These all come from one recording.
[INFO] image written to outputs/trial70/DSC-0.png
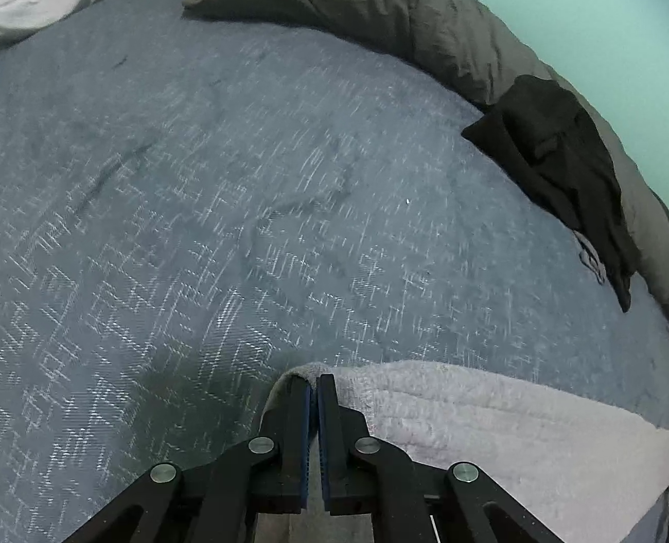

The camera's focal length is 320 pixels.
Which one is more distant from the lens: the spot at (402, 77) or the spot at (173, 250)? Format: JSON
{"estimate": "spot at (402, 77)"}
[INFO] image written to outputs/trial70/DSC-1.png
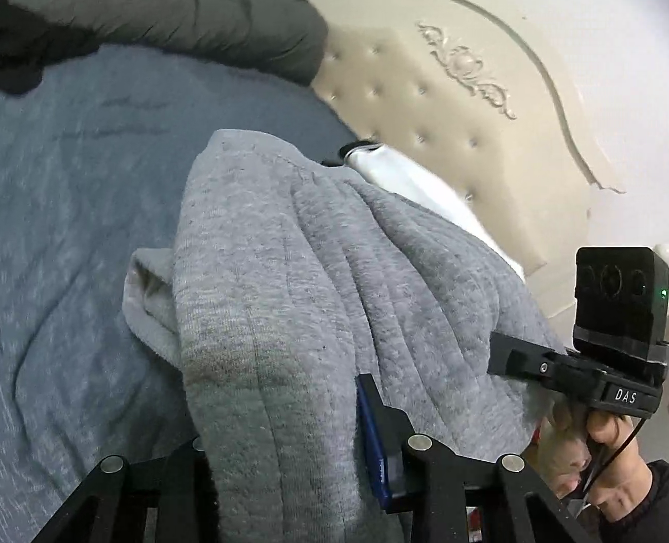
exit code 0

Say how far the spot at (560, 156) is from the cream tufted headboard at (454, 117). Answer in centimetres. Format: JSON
{"estimate_cm": 28.6}
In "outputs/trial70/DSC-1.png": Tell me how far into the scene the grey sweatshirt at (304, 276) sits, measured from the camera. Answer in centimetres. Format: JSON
{"estimate_cm": 11.0}
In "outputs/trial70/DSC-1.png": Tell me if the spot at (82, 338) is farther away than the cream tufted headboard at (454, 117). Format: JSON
{"estimate": false}
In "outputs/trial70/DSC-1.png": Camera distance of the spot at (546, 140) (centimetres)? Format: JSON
{"estimate_cm": 61.1}
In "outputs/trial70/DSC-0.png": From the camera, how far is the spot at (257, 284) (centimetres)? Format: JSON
{"estimate_cm": 16.6}
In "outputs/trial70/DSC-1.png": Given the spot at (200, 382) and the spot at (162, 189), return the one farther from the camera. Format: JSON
{"estimate": "spot at (162, 189)"}
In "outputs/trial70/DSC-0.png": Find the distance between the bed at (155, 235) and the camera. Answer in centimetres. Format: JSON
{"estimate_cm": 15.6}
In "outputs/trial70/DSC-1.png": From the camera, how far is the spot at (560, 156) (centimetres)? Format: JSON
{"estimate_cm": 60.3}
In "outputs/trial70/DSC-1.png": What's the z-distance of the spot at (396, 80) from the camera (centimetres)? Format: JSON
{"estimate_cm": 75.5}
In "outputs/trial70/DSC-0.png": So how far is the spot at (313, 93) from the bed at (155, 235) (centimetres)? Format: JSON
{"estimate_cm": 23.1}
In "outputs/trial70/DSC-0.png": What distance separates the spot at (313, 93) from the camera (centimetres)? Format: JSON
{"estimate_cm": 29.6}
